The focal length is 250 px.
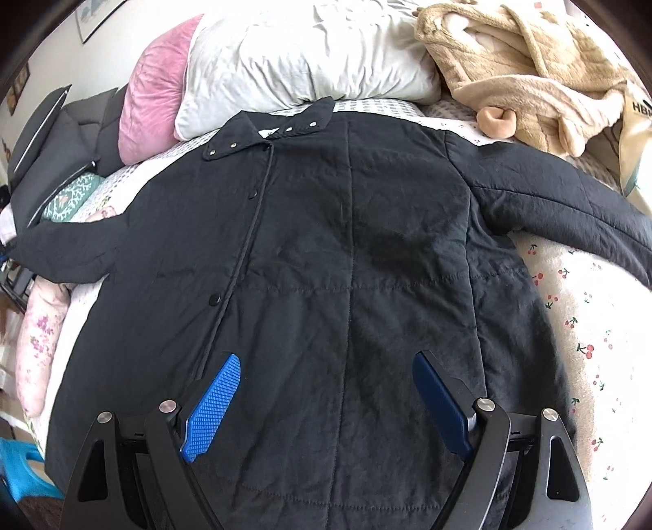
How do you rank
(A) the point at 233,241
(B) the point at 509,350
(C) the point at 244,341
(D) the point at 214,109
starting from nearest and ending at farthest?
(B) the point at 509,350
(C) the point at 244,341
(A) the point at 233,241
(D) the point at 214,109

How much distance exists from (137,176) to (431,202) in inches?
23.67

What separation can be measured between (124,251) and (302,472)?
379mm

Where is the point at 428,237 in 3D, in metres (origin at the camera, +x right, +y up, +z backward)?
(0.084, 0.037, -0.193)

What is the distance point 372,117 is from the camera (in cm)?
30.4

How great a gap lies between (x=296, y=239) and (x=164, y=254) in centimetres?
18.5

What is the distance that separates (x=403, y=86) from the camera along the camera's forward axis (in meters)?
0.457

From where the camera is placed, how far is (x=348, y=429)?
0.134 metres

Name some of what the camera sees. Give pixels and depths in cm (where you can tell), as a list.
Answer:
- tan fleece robe (525, 65)
- large black quilted coat (350, 261): 20.9 cm
- blue stool (20, 468)
- tote bag (635, 135)
- grey pillow (309, 61)

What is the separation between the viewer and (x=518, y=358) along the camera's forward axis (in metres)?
0.128

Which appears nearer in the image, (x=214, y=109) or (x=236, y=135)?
(x=236, y=135)

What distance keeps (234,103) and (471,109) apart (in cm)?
56.4

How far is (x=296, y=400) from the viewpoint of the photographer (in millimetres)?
152

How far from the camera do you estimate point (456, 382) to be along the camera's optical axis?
0.263 feet

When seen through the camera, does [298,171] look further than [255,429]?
Yes

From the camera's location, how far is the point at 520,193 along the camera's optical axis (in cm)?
17.5

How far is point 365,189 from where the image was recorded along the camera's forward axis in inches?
9.43

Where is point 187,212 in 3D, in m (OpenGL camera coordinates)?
(-0.195, 0.098, -0.304)
